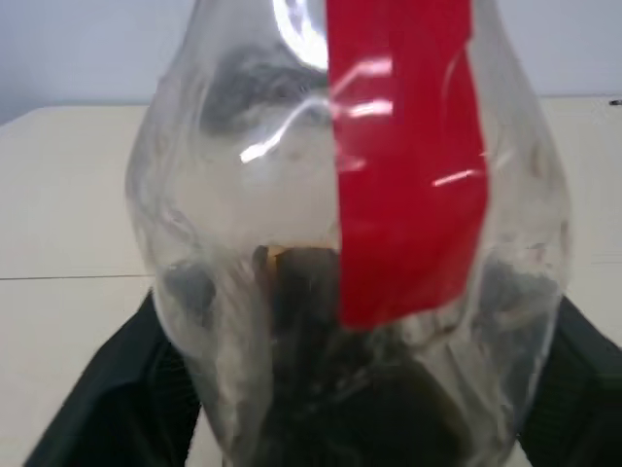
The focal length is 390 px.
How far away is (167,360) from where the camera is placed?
0.206 feet
